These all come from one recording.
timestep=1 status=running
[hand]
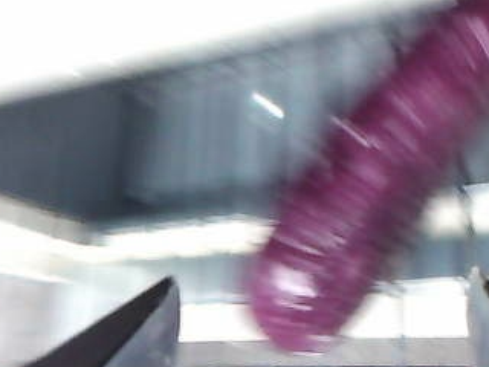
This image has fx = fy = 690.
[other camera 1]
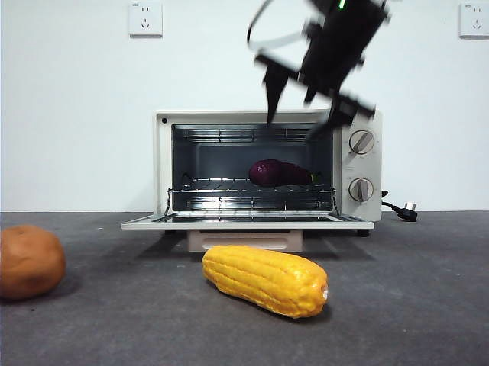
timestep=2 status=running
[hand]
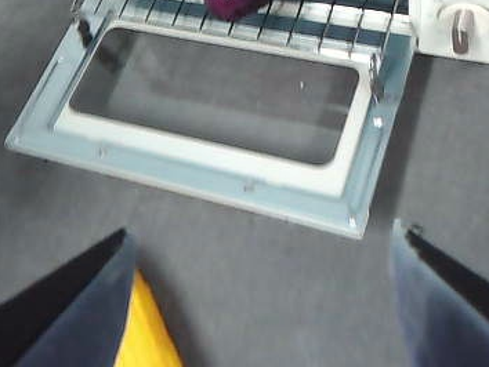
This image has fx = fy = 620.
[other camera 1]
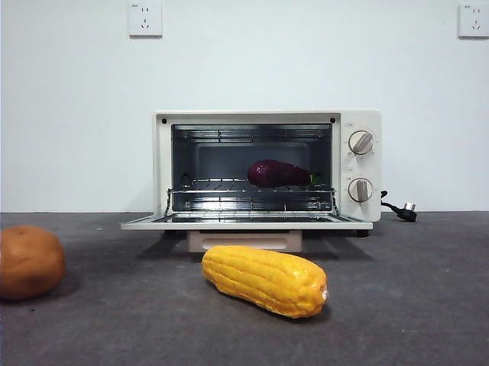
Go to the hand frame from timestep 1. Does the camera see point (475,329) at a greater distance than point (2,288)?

No.

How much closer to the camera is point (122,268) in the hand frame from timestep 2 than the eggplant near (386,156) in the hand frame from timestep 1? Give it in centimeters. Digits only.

6.9

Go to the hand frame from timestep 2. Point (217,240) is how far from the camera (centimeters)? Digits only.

47.9

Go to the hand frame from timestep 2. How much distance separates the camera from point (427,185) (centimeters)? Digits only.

45.6

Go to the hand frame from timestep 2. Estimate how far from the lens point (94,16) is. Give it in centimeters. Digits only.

53.7

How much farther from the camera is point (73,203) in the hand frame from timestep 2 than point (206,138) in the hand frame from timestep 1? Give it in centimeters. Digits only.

19.3

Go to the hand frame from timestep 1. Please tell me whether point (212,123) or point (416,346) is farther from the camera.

point (212,123)

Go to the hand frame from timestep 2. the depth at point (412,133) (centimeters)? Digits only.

47.3

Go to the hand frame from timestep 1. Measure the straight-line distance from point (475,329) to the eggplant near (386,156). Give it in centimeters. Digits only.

6.5

